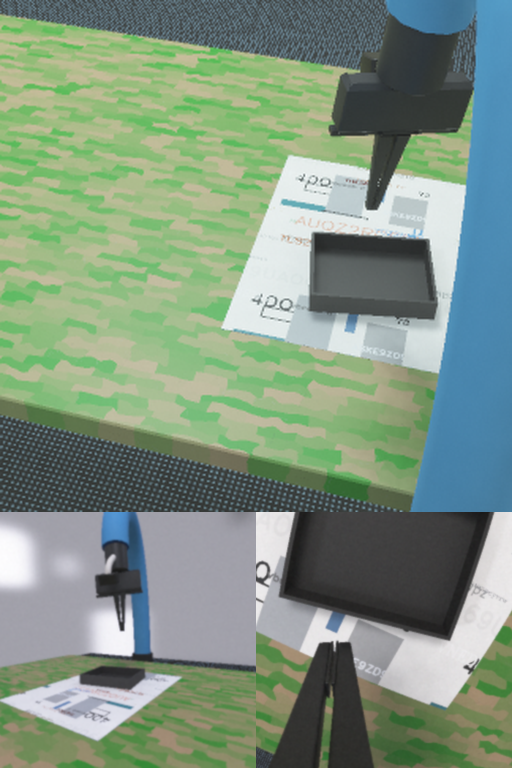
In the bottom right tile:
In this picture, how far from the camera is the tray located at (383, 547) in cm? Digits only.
21.9
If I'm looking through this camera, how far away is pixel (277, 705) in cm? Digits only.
28.5
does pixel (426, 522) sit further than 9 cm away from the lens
yes
